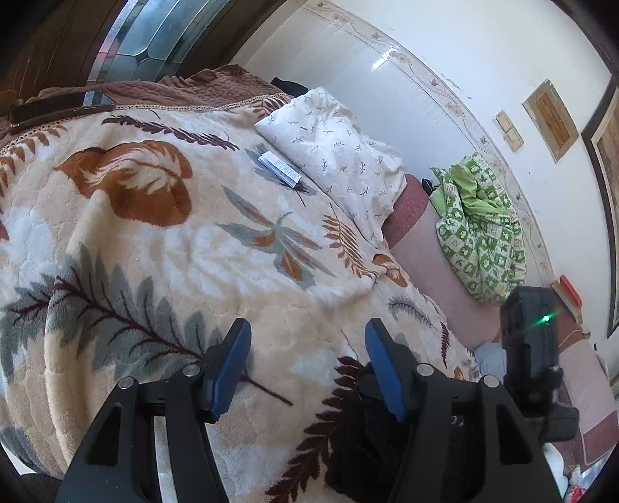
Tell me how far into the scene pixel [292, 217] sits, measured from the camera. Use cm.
Roughly 34.1 cm.

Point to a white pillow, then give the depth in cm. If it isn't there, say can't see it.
[333, 155], 47.4 cm

